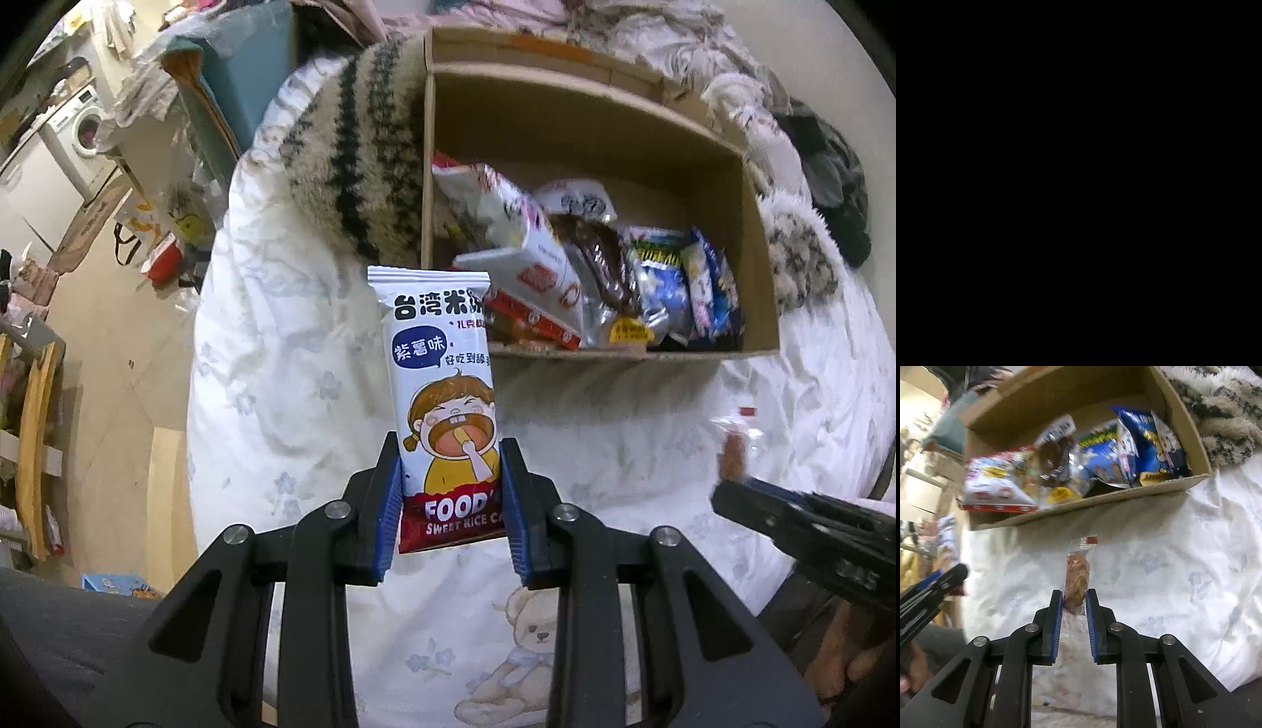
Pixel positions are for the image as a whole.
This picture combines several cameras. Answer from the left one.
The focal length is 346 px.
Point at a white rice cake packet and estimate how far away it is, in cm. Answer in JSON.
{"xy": [442, 404], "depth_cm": 10.3}
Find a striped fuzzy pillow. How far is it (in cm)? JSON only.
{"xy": [359, 152], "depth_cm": 23.8}
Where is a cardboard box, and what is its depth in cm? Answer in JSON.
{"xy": [588, 134], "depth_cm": 22.0}
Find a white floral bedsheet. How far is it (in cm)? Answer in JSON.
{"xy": [291, 404], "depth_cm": 23.0}
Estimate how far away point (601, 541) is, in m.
0.065
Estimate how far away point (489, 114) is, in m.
0.208
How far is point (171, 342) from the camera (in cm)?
75.6
